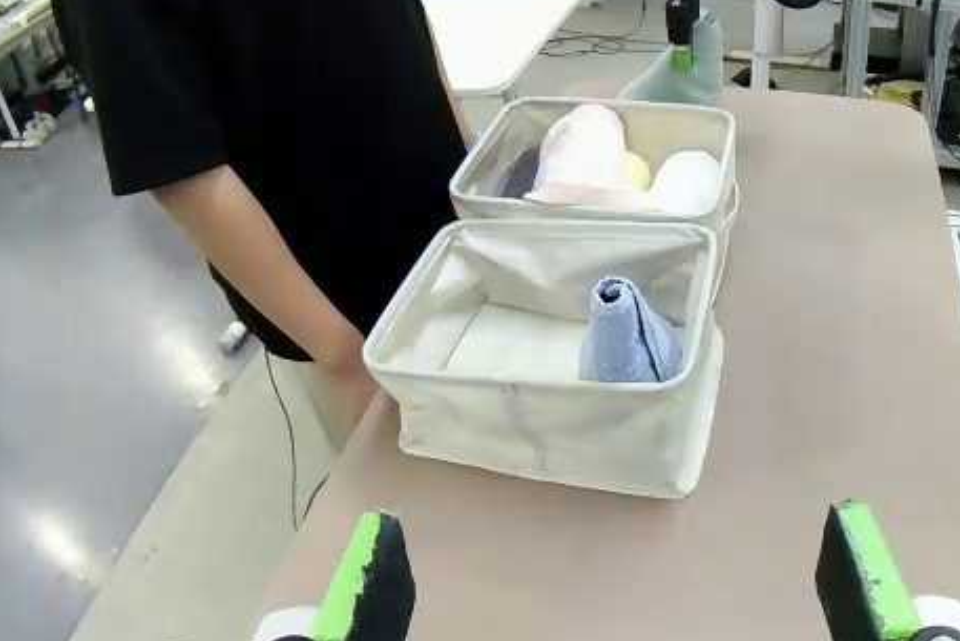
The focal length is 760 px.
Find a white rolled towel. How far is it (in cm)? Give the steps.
Pixel: (687, 181)
Opposite edges: (652, 183), (721, 183)
Apparent size = 721 - 652 = 69 px
Actual size ≈ 8.0 cm
Distance = focal length * actual size / apparent size = 760 * 8.0 / 69 = 88.1 cm
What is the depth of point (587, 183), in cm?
74.2
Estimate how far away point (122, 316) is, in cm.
234.1
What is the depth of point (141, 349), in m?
2.20
